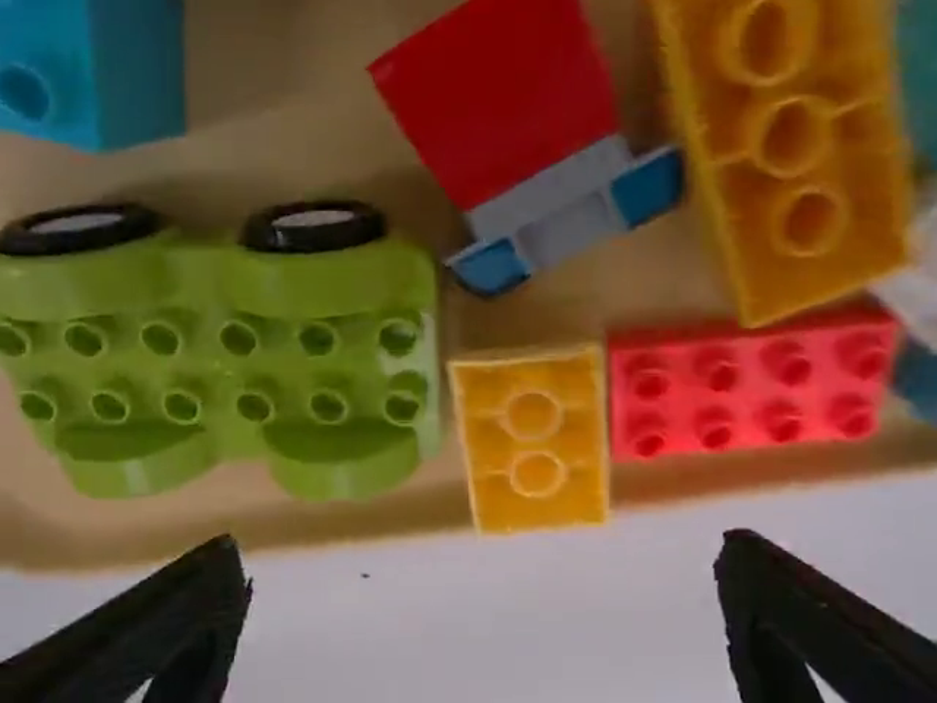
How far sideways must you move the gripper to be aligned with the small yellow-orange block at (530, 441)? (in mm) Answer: Right by 11 millimeters.
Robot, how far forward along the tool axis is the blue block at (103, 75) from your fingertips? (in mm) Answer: ~31 millimeters.
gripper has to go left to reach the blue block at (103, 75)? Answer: Yes.
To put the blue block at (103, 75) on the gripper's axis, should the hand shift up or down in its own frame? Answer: Up.
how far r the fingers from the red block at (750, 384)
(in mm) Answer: ~78 millimeters.
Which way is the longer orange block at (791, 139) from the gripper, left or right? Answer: Right.
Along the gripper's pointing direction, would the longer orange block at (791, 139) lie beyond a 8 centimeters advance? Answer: No.
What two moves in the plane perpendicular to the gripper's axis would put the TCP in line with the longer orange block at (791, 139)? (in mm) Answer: Right by 54 millimeters, up by 63 millimeters.
